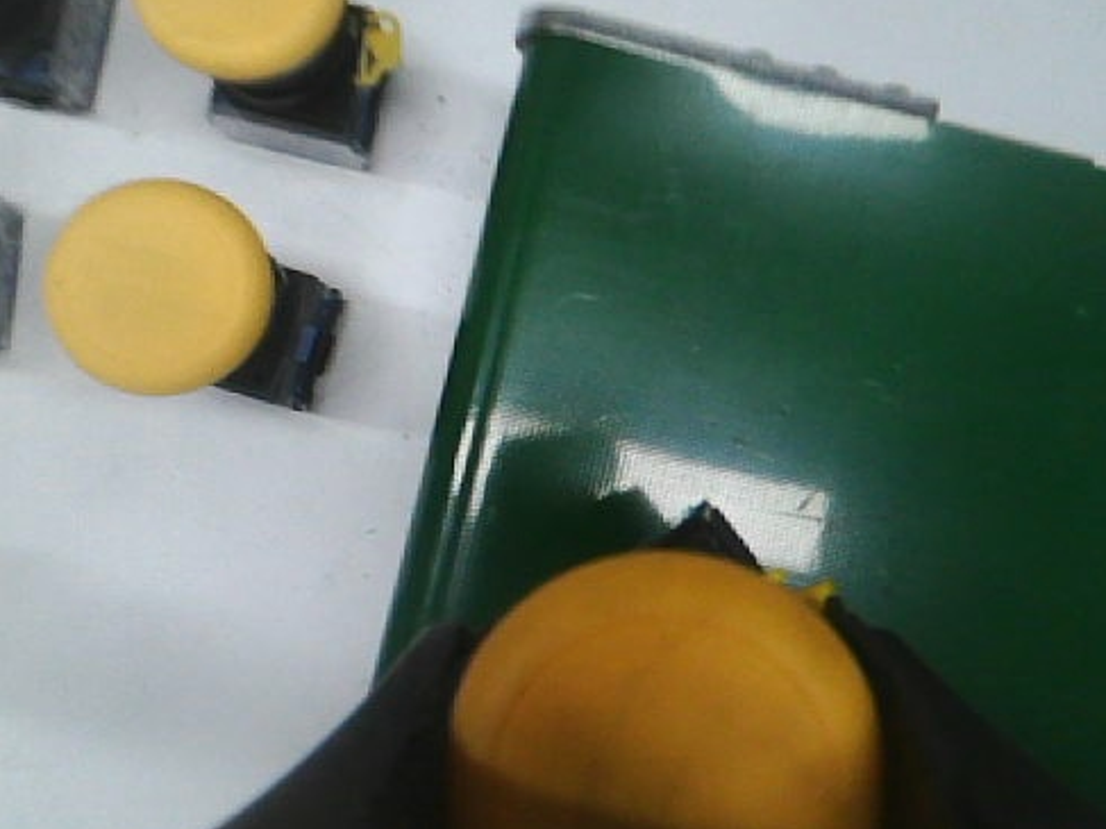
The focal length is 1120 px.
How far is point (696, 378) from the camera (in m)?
0.21
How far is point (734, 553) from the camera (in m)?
0.20
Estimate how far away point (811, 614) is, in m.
0.10
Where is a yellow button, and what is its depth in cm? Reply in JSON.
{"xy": [160, 273], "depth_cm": 19.4}
